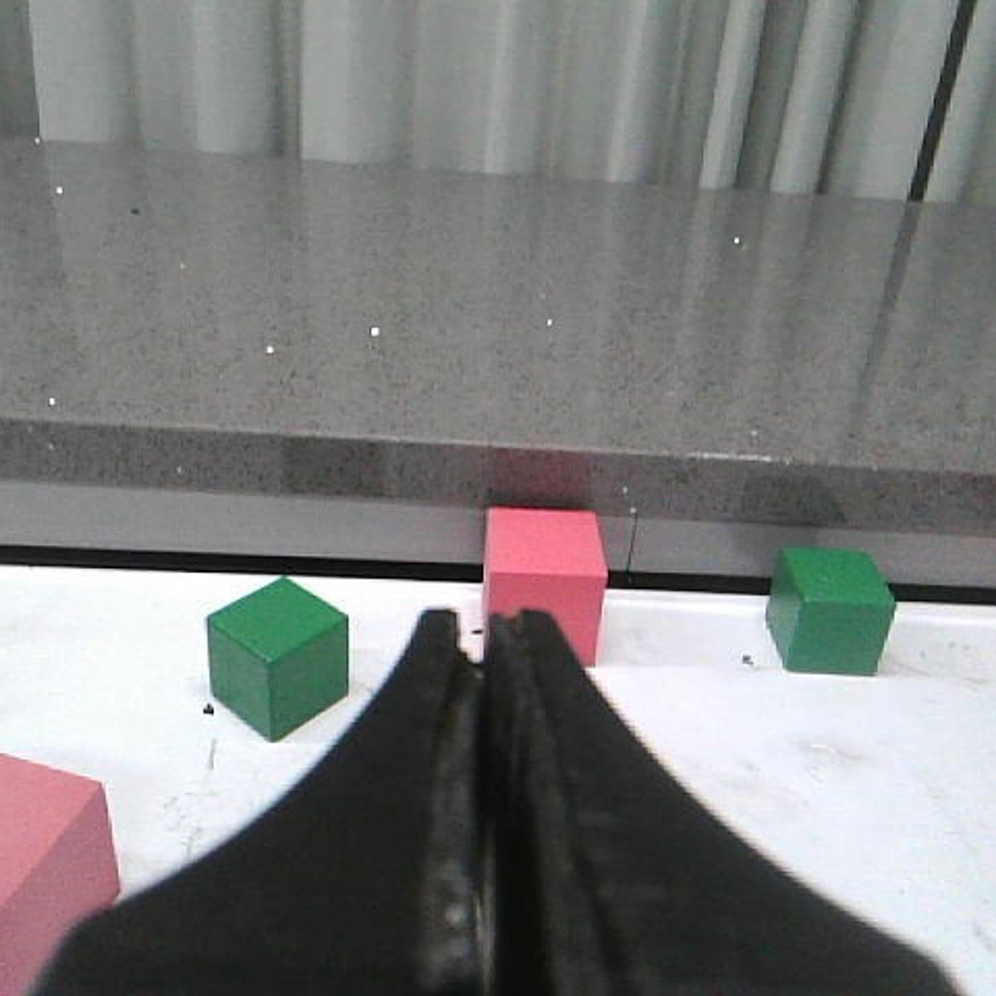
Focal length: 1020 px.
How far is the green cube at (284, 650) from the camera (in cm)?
49.7
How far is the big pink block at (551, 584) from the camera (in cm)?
51.0
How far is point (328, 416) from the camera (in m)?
0.563
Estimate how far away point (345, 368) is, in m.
0.619
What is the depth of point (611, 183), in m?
1.087
